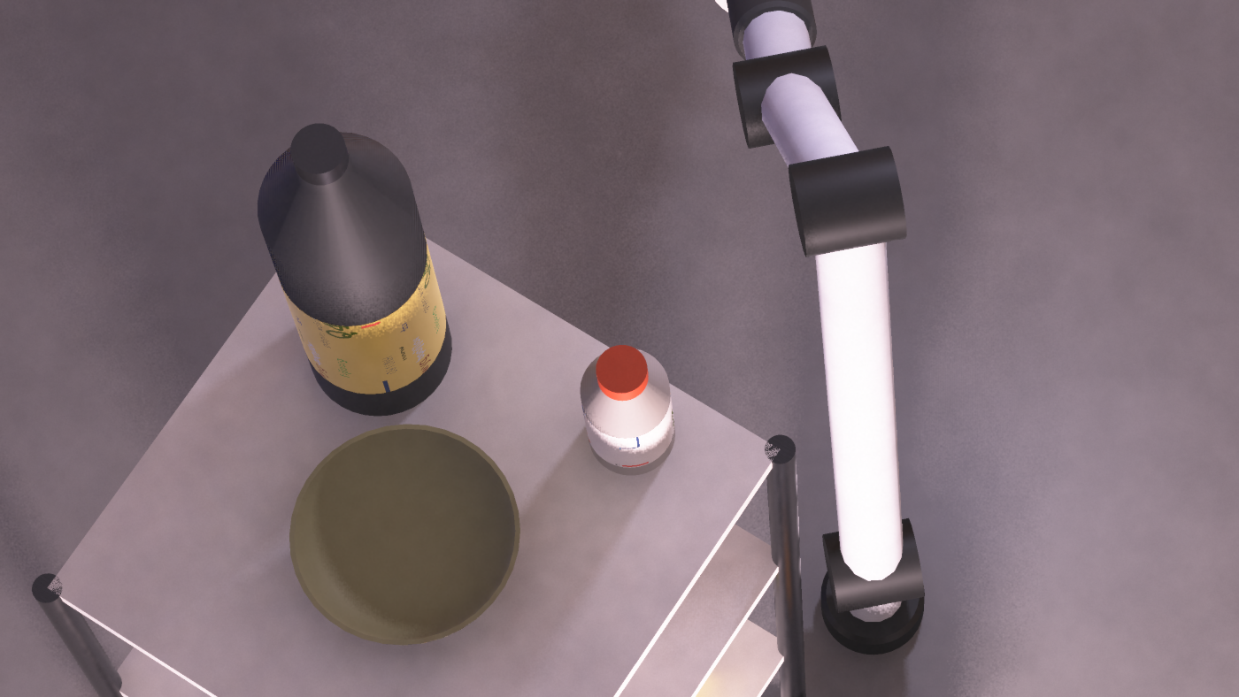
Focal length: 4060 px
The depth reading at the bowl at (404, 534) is 2.44 m.
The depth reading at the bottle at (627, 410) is 2.37 m.
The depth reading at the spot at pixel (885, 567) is 2.95 m.
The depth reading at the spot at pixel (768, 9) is 2.81 m.
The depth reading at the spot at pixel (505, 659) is 2.42 m.
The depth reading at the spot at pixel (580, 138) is 3.24 m.
